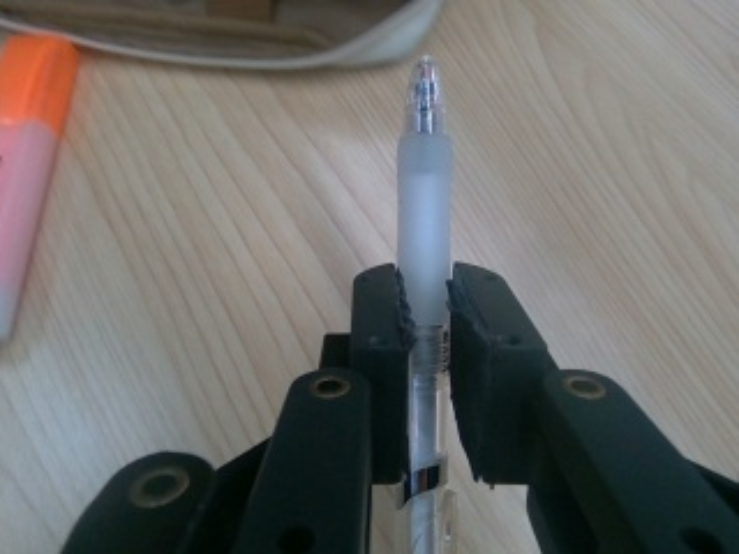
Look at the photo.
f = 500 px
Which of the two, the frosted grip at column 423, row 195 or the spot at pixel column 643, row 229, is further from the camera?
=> The spot at pixel column 643, row 229
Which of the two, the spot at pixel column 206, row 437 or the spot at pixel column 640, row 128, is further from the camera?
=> The spot at pixel column 640, row 128
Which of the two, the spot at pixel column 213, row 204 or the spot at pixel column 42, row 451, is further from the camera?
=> The spot at pixel column 213, row 204
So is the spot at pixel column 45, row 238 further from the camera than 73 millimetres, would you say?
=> Yes
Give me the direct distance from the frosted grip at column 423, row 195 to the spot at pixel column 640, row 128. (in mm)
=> Roughly 117 millimetres
